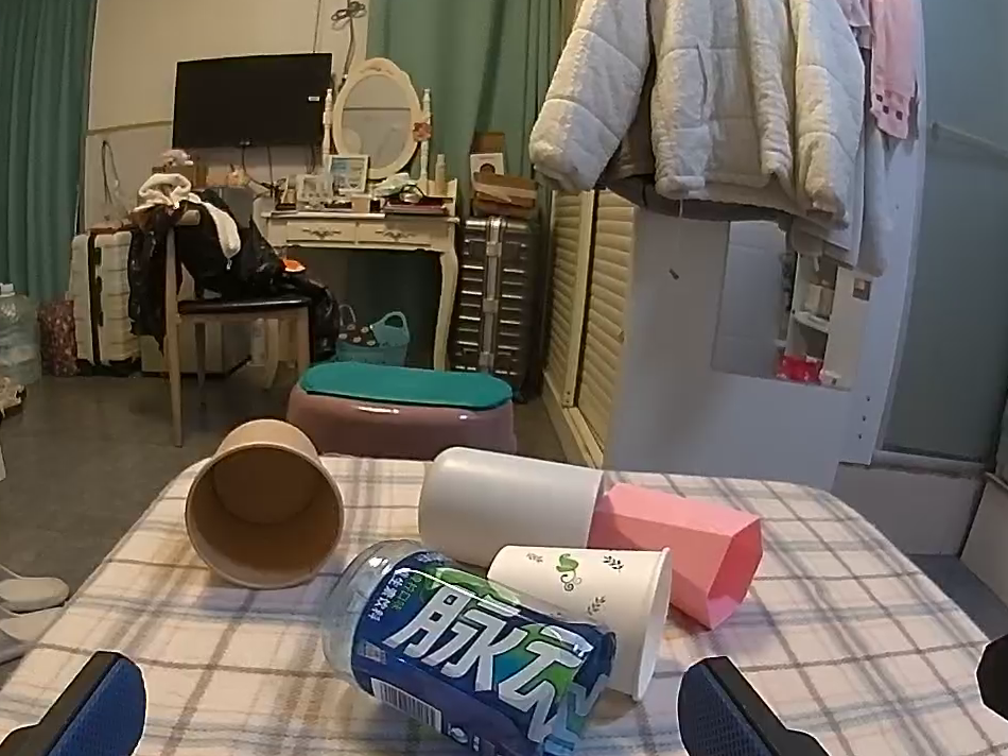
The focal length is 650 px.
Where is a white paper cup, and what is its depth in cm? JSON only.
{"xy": [484, 501], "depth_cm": 36.3}
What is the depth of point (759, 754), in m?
0.078
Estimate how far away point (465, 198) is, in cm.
250.5
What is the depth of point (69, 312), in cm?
270.0
